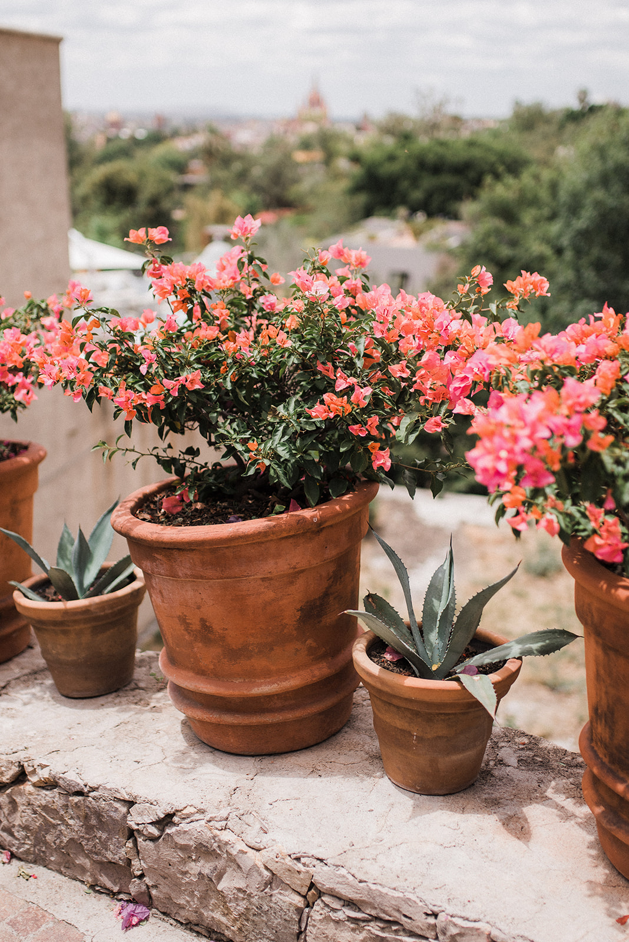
distance camera the agave plant at [448, 630]
a) 23.8 feet
b) 14.4 feet
c) 8.8 feet
d) 5.3 feet
d
Give me the depth of the pot rim at [235, 528].
a) 2.9 feet
b) 5.1 feet
b
The bougainvillea plant at [281, 367] is how far from the camera?
a) 3.5 feet
b) 5.4 feet
c) 8.4 feet
d) 13.0 feet
b
How far off is the clay flower pot at [256, 620] from whoever took this picture?
a) 2.2 feet
b) 8.1 feet
c) 5.3 feet
d) 3.5 feet
c
Farther one, pixel [62, 630] or pixel [370, 797]?
a) pixel [370, 797]
b) pixel [62, 630]
b
How far away from the viewer does the pot base at [265, 713] sit?
a) 18.6 feet
b) 10.1 feet
c) 5.5 feet
c
